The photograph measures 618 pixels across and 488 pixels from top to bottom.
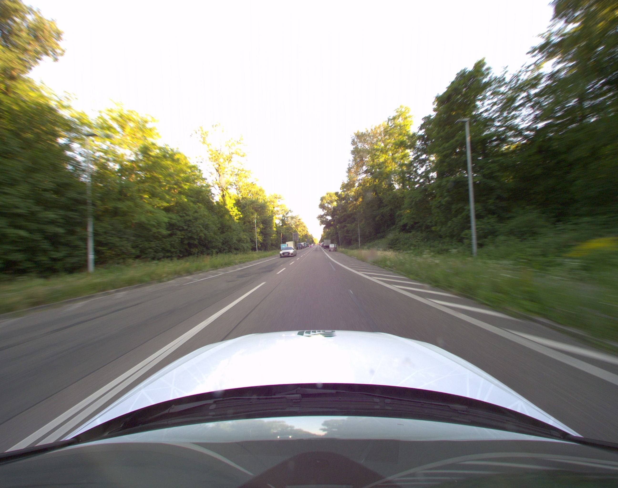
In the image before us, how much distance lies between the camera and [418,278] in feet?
31.1

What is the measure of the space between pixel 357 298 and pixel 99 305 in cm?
798

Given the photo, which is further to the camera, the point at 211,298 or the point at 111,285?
the point at 111,285

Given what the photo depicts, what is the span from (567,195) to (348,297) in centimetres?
1772

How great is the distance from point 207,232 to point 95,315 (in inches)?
928

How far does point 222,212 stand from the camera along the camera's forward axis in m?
34.1

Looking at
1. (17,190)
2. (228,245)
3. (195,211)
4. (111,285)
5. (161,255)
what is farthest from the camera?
(228,245)

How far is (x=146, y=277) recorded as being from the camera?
1182cm

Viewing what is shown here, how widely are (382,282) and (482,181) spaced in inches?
500

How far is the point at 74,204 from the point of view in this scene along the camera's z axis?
42.3 ft

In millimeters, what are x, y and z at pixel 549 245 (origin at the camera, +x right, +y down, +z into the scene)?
(10286, 117, 10056)

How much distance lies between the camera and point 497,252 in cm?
1242

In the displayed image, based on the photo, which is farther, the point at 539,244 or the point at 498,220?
the point at 498,220

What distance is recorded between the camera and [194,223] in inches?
893

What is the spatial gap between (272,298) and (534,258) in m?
10.4

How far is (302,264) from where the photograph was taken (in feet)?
59.1

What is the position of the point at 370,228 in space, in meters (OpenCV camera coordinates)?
(10.68, -2.55, 43.28)

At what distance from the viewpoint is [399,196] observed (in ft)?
120

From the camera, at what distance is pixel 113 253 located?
1643cm

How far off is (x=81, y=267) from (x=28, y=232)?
206 inches

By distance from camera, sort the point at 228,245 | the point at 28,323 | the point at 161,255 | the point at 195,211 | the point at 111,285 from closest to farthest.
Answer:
the point at 28,323
the point at 111,285
the point at 161,255
the point at 195,211
the point at 228,245

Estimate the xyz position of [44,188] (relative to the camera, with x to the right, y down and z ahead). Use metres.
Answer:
(-14.28, -2.82, 12.27)

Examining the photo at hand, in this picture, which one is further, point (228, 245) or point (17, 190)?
point (228, 245)
